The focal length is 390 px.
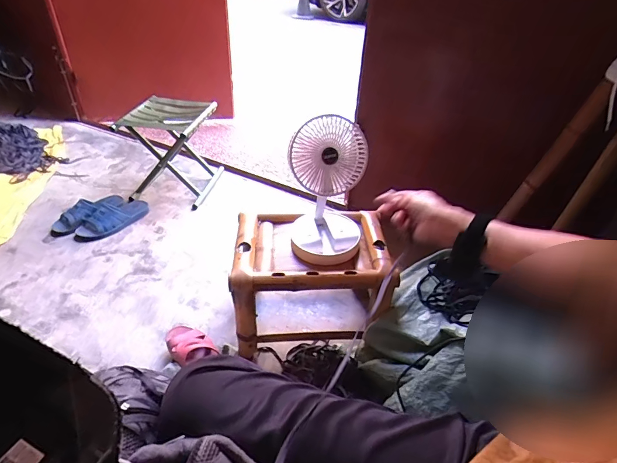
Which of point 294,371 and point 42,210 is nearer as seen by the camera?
point 294,371

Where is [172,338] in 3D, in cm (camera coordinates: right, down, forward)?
(-32.4, 25.4, 91.9)

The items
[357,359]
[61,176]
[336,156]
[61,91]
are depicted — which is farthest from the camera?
[61,91]

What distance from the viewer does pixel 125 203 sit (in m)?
1.403

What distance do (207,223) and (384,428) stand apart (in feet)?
3.695

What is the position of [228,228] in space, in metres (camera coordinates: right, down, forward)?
(-0.284, -0.009, 1.376)

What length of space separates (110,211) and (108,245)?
5.05 inches

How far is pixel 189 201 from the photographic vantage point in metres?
1.465

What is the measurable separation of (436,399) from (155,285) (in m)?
0.806

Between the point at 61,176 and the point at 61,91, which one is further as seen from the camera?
the point at 61,91

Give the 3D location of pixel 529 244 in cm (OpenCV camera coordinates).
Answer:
(27.5, 1.6, 47.9)

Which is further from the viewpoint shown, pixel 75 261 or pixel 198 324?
pixel 75 261

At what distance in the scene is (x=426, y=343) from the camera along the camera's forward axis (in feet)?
2.590

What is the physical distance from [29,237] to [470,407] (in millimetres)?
1387

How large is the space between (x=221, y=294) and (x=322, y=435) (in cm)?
77.0

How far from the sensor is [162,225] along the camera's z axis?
1.357m

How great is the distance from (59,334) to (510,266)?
105.6cm

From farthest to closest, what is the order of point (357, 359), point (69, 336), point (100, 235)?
1. point (100, 235)
2. point (69, 336)
3. point (357, 359)

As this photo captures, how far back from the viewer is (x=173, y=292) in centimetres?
110.2

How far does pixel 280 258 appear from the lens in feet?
2.893

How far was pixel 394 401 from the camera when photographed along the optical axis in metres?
0.744

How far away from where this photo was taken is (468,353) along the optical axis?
70.4 centimetres

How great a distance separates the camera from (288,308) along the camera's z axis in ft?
3.536
